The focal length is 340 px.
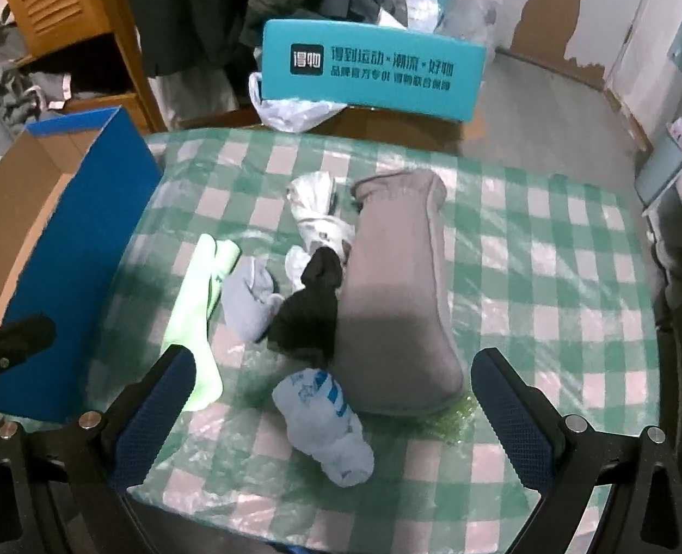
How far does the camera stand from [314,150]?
362 mm

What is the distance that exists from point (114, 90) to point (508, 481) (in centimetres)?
138.0

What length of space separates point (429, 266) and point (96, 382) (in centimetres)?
32.4

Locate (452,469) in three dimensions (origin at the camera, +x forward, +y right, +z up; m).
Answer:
(0.234, 0.092, -0.160)

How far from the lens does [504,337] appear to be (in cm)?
29.3

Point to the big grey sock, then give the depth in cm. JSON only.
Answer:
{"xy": [395, 297], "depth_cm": 25.2}

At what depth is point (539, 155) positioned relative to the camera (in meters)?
0.908

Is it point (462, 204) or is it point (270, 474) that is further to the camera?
point (462, 204)

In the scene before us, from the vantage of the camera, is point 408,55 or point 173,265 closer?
point 173,265

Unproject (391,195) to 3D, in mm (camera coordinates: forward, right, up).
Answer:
(282, 43, 70)

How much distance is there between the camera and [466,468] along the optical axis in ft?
0.766

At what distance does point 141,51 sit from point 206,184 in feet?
1.433

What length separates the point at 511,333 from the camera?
29.4 centimetres

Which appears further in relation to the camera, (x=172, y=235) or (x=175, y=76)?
(x=175, y=76)

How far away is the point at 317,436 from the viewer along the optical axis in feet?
0.695

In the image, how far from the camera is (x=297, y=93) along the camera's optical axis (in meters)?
0.478

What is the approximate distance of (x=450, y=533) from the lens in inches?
7.82

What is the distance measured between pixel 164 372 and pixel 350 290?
0.184 m
